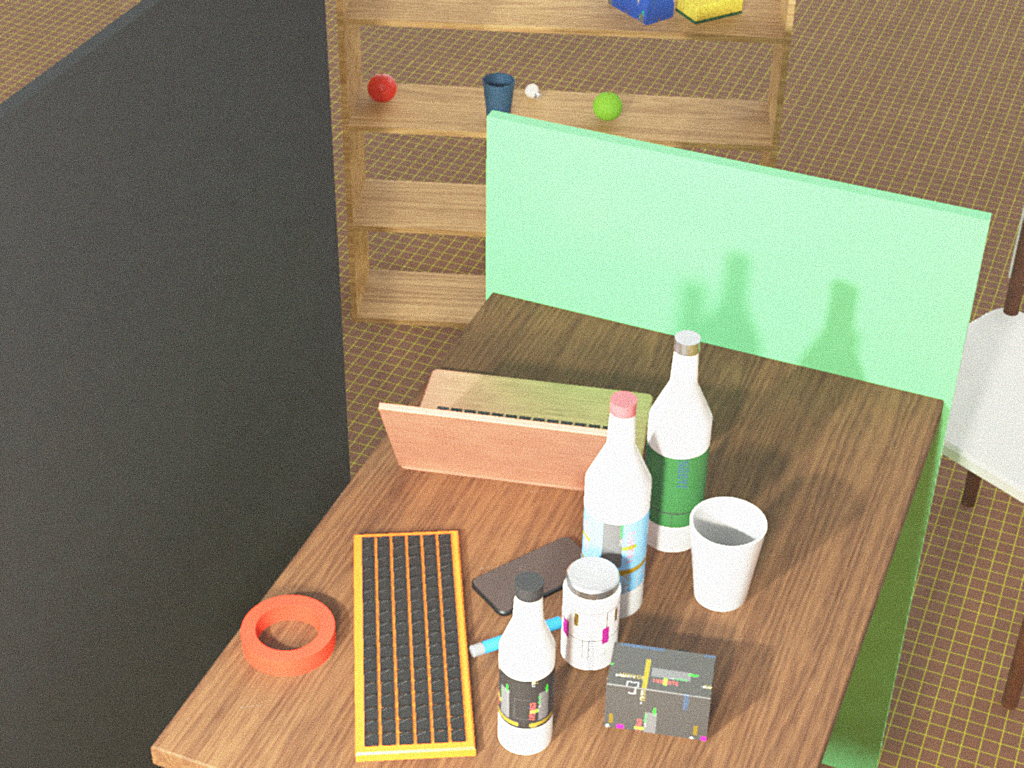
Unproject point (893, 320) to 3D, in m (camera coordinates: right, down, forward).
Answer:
(0.523, -0.087, 2.418)

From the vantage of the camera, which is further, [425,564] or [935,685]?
[935,685]

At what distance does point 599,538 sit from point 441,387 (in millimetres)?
489

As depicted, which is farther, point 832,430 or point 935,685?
point 935,685

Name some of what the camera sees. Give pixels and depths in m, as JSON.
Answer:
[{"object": "laptop", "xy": [502, 437], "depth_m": 2.164}, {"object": "jar", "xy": [590, 613], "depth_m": 1.974}]

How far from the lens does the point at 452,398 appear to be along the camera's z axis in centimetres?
242.6

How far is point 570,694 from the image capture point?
200.5cm

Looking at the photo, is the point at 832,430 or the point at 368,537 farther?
the point at 832,430

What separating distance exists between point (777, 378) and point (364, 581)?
70.9cm

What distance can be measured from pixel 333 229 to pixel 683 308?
0.568 metres

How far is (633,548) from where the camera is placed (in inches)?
80.41

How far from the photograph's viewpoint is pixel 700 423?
6.861 ft

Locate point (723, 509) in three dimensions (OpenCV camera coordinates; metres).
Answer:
(0.254, 0.151, 2.114)

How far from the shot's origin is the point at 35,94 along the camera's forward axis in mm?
1905

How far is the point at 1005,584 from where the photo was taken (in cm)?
331.1

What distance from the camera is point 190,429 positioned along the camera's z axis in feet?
7.980

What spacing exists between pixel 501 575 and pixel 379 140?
266.0cm

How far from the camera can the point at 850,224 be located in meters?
2.360
